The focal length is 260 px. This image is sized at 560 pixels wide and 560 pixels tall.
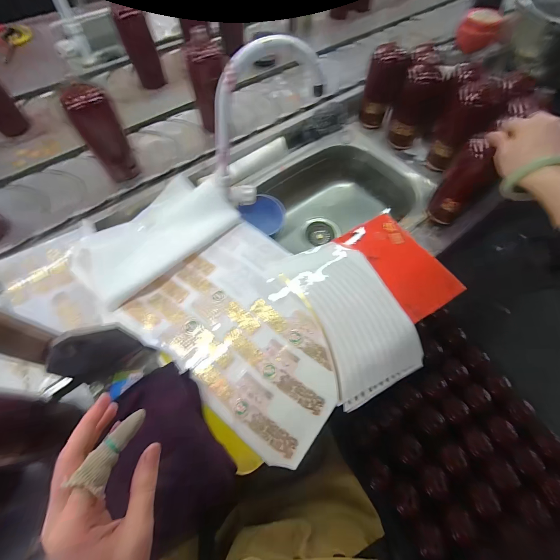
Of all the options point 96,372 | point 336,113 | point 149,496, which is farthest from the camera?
point 336,113

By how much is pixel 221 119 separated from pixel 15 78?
1042 mm

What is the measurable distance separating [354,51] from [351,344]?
3.219ft

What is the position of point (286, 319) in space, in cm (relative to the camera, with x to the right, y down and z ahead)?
(1.1, 6.9, 45.8)

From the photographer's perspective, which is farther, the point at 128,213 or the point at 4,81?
the point at 4,81

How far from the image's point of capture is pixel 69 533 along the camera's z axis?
0.197 m

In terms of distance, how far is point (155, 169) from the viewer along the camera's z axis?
0.610 meters

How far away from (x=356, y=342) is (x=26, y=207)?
0.709 m

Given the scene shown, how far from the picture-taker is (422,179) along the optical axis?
2.071 feet

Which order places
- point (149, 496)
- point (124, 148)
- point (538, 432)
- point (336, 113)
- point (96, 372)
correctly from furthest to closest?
point (538, 432), point (336, 113), point (124, 148), point (96, 372), point (149, 496)

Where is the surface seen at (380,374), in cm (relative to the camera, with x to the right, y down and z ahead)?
(16.1, 15.2, 42.3)

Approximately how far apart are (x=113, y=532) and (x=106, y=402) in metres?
0.101

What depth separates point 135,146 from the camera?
618 mm

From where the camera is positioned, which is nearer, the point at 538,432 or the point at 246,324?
the point at 246,324

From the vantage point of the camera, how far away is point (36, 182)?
1.840 ft

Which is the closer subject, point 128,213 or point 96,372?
point 96,372

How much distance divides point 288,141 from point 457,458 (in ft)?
3.223

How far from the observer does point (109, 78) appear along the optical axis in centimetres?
74.0

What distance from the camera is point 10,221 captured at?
21.01 inches

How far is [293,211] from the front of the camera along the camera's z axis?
72.6 cm

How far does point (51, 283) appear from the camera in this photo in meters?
0.489

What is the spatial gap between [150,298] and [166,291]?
0.093 ft

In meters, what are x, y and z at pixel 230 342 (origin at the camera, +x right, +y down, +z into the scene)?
(-0.083, 0.105, 0.443)
